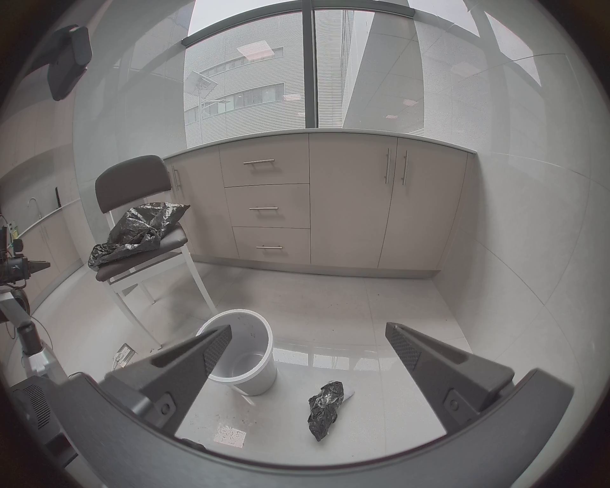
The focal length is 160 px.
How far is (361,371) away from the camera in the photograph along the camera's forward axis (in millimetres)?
500

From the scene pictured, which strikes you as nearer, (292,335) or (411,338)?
(411,338)

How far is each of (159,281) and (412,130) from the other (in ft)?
6.979

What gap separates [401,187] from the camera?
2.125 feet

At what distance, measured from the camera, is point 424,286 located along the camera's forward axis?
859 millimetres

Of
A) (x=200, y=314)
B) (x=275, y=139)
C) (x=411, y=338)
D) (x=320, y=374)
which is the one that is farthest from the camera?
(x=200, y=314)

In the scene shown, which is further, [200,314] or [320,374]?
[200,314]

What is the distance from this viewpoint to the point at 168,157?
73.2 centimetres

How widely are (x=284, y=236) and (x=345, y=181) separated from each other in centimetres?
40.8

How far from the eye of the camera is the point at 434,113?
2.368 feet

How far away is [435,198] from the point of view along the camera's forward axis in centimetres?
63.3

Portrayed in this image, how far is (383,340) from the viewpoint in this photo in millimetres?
606

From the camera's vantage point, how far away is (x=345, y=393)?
16.77 inches

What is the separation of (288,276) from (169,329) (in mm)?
736

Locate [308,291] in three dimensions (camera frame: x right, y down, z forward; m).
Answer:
(0.024, 0.264, 0.894)

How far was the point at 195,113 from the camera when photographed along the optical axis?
101.5cm

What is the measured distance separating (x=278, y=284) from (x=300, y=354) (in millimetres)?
449

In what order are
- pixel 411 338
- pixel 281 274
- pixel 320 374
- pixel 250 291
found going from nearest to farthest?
pixel 411 338, pixel 320 374, pixel 250 291, pixel 281 274

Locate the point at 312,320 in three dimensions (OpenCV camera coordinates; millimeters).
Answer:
(37, 356, 724)

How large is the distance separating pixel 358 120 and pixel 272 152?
0.716 metres

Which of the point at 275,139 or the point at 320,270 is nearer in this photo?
the point at 275,139

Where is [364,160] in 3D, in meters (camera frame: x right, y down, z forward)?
(0.251, -0.352, 0.625)

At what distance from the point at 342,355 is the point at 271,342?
340mm
